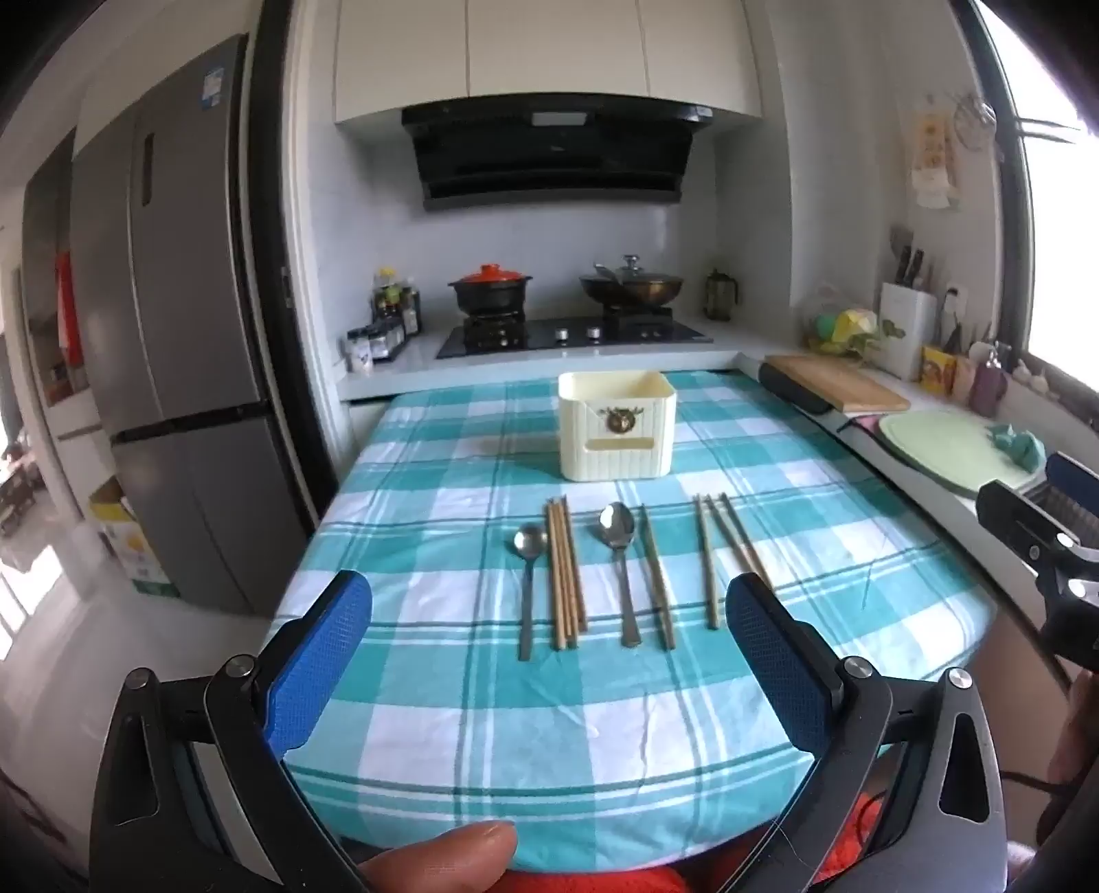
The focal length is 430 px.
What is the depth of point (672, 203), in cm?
132.6
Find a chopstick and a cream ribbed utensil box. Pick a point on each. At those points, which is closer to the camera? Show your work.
Chopstick: pixel (646, 525), depth ≈ 50.2 cm
Cream ribbed utensil box: pixel (616, 417), depth ≈ 55.7 cm
Comparison: 50.2 < 55.7
Answer: chopstick
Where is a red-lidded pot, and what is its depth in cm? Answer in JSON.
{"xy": [486, 292], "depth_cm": 112.5}
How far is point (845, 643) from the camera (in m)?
0.30
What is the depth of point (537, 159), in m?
1.10
